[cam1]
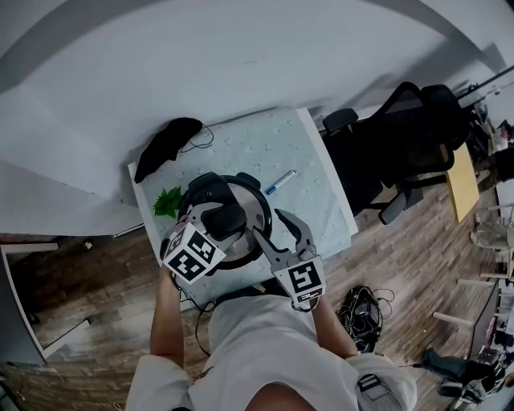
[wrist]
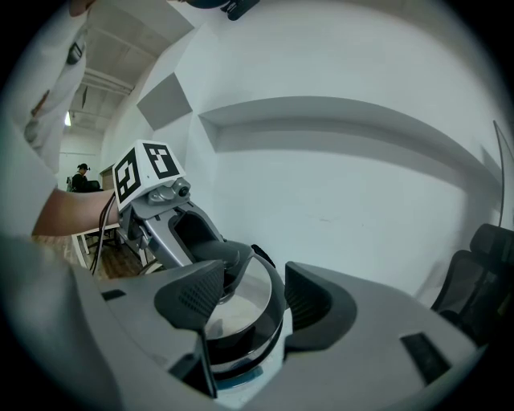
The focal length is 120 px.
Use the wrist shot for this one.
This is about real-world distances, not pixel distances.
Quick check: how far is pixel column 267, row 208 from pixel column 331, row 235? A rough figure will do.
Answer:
approximately 30 cm
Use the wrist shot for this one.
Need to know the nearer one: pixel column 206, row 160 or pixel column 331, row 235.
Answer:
pixel column 331, row 235
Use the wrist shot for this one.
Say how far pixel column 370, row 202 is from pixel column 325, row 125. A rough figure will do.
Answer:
approximately 38 cm
